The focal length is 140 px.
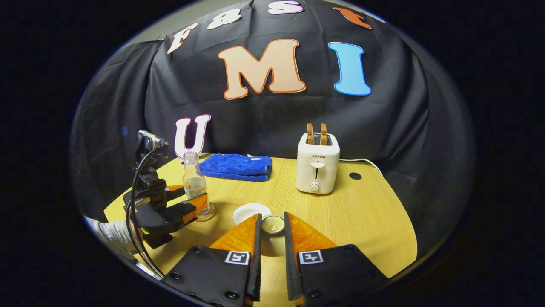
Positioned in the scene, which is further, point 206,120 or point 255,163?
point 206,120

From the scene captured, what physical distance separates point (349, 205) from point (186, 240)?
1.512ft

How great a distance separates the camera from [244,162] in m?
0.611

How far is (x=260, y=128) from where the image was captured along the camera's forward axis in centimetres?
64.3

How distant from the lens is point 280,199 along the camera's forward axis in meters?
0.397

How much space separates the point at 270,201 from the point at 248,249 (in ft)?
1.050

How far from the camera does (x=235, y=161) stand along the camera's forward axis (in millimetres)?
619

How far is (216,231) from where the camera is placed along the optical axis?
0.274 metres

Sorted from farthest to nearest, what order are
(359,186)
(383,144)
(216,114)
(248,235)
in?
(216,114), (383,144), (359,186), (248,235)

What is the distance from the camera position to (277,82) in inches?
19.99

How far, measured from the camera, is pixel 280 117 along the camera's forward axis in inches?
23.23

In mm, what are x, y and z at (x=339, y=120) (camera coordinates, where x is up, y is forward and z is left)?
(179, 510, -283)

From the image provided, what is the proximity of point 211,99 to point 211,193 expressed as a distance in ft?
1.743

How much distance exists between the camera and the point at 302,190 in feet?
1.353

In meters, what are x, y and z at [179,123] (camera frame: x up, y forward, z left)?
(0.235, 0.679, 0.580)

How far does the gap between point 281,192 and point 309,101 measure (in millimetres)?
428

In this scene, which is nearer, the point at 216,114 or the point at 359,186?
the point at 359,186
